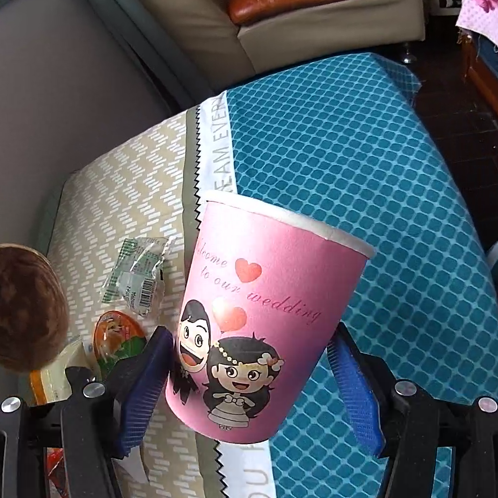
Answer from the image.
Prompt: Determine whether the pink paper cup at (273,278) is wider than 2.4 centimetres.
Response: yes

